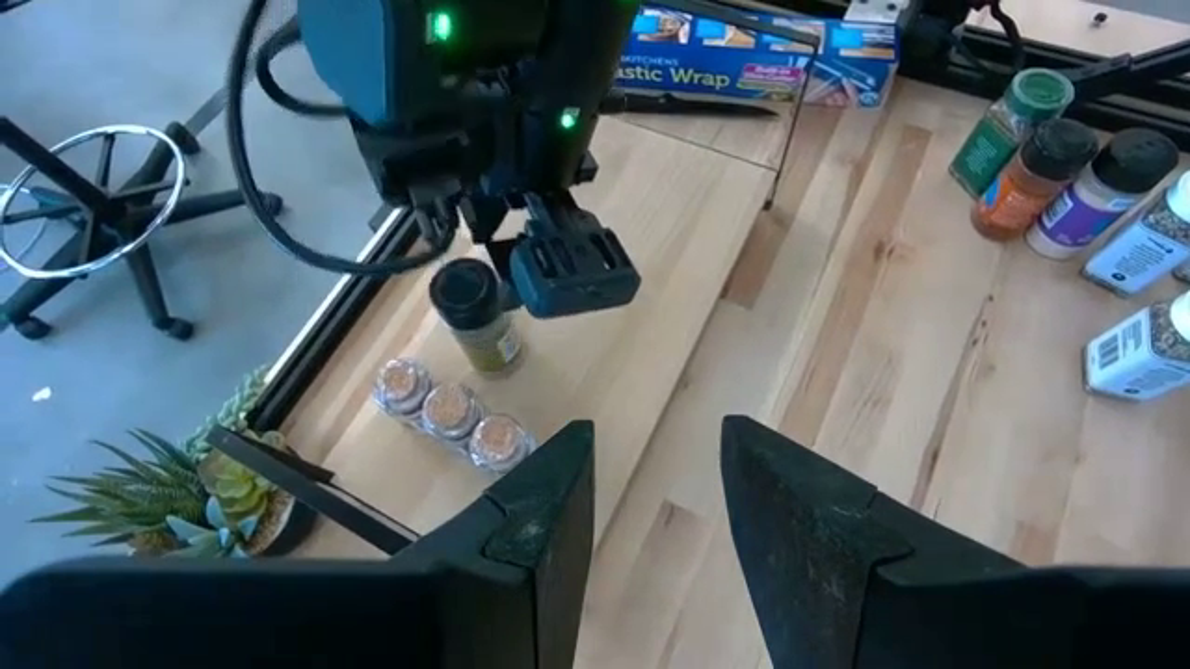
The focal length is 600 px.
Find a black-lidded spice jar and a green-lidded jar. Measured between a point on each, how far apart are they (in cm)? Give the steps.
Black-lidded spice jar: pixel (465, 285), depth ~ 38.0 cm
Green-lidded jar: pixel (1038, 95), depth ~ 46.9 cm
Gap in the image plane ~ 45.8 cm
Depth gap = 46.9 - 38.0 = 8.9 cm
Distance = sqrt(gap in the image plane**2 + depth gap**2) = sqrt(45.8**2 + 8.9**2) = 46.7 cm
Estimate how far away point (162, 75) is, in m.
1.891
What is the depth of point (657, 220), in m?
0.519
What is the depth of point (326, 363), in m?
0.537
